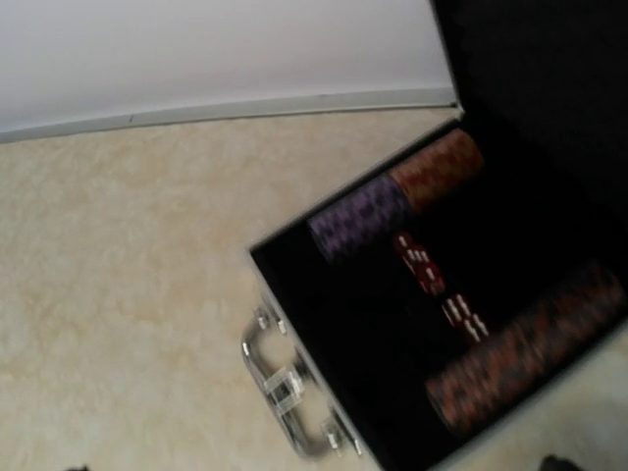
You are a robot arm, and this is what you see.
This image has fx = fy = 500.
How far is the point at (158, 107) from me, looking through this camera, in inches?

approximately 21.6 in

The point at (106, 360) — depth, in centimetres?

approximately 38.8 cm

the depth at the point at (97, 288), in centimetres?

approximately 42.7 cm

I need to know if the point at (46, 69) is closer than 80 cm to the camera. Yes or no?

yes

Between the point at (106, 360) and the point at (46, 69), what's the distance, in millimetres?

approximately 340 mm

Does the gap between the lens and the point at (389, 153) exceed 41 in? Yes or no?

no

